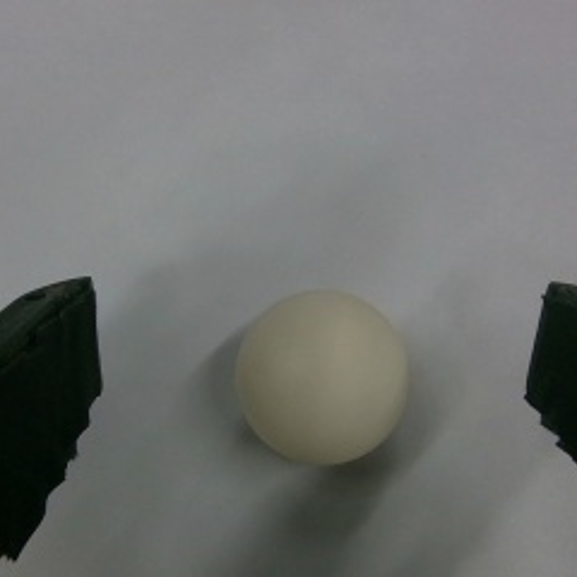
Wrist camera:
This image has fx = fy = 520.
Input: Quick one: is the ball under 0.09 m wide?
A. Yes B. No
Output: A.
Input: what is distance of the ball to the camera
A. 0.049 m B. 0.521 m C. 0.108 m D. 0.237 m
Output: C.
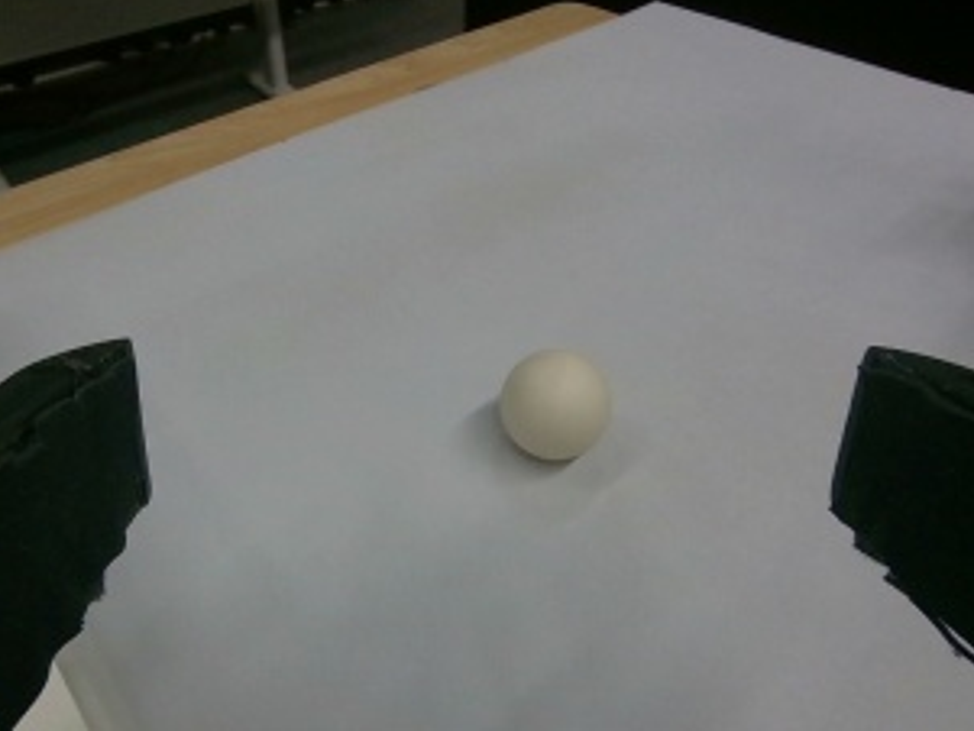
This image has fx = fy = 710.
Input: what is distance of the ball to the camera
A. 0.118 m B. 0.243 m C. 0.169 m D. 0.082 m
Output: B.
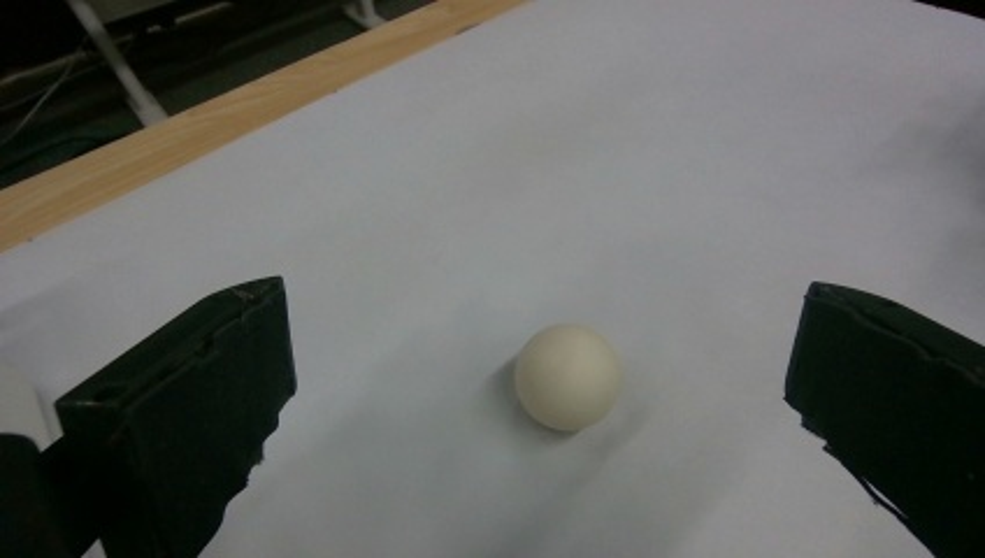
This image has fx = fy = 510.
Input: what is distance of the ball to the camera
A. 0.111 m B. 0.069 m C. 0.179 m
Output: C.
